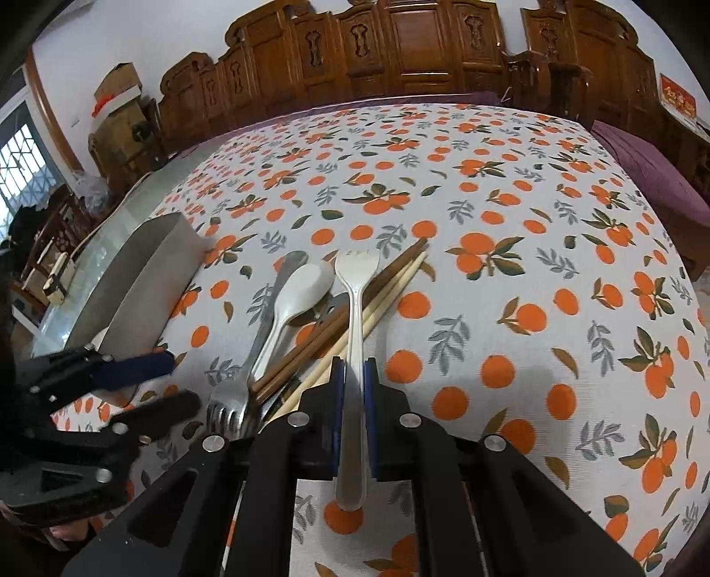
From the lens, the white fork @ <355, 311> is about 13.9 centimetres away.
Ranking the table @ <555, 213> and the metal fork @ <235, 400> by depth, the farther comes out as the table.
The white spoon @ <302, 289> appears at a camera distance of 18.7 centimetres.
Out of the surface at <464, 389> and the surface at <341, 289>, the one further from the camera is the surface at <341, 289>.
The range from the camera to the surface at <288, 252> is 23.4 centimetres.
The image puts the surface at <329, 464> at a depth of 6.5 centimetres.
The real-world distance between the surface at <411, 160> and the white spoon @ <302, 289> is approximately 21.3 centimetres.
Along the optical axis, the surface at <224, 145> is offset behind the surface at <483, 202> by 36.0 centimetres.
